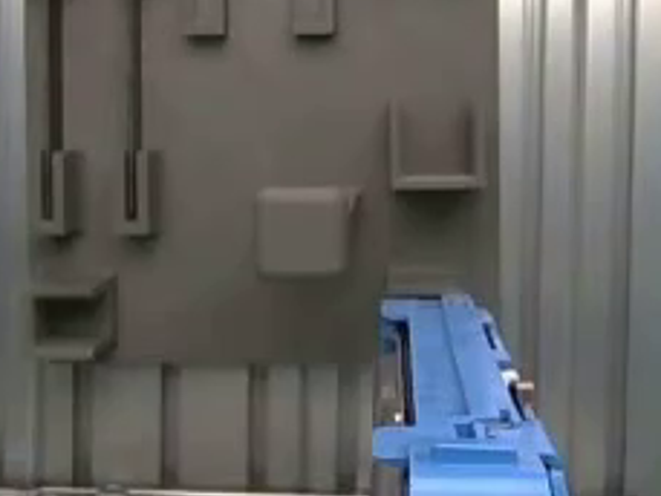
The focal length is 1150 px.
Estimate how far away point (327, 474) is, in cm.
50.9
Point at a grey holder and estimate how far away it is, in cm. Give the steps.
Position in the image: (266, 87)
Edge pixels: (31, 119), (499, 113)
Apparent size = sqrt((499 - 31)**2 + (119 - 113)**2) = 468 px
Real size ~ 20.1 cm
Distance = focal length * real size / apparent size = 1150 * 20.1 / 468 = 49.4 cm
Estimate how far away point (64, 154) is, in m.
0.480
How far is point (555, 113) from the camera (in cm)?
50.3
